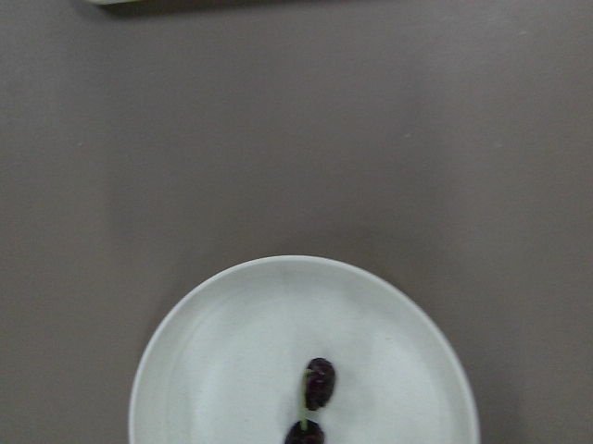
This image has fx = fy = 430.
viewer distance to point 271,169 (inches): 11.6
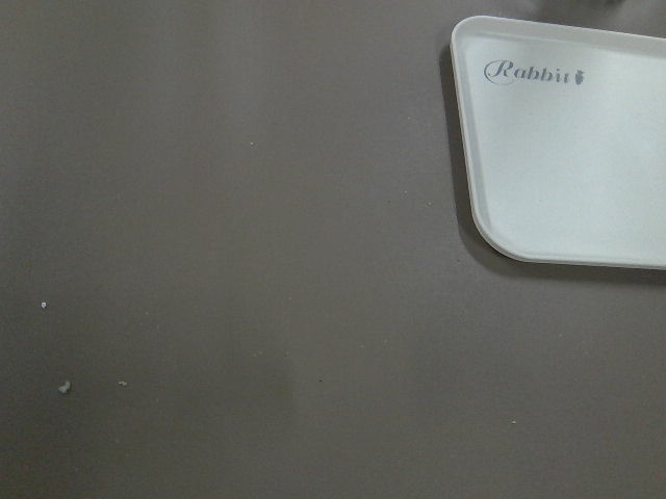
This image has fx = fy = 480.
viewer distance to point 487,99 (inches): 14.6
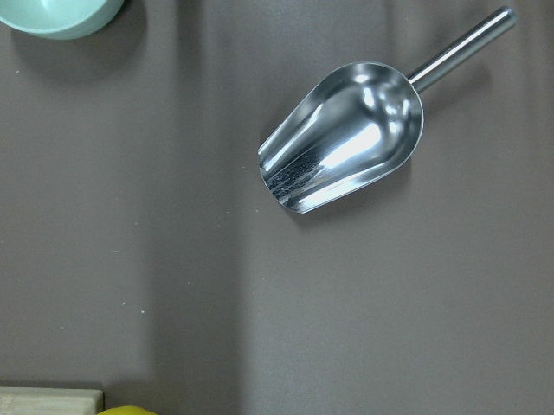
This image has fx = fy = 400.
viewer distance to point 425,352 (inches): 14.1
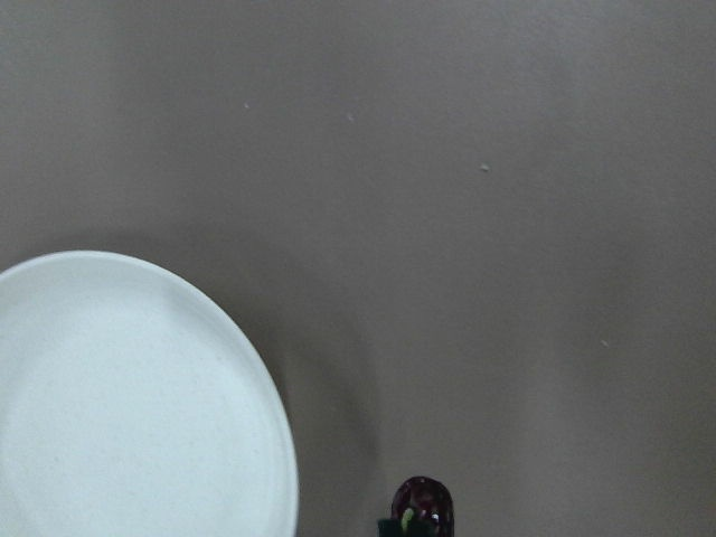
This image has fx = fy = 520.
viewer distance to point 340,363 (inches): 9.7
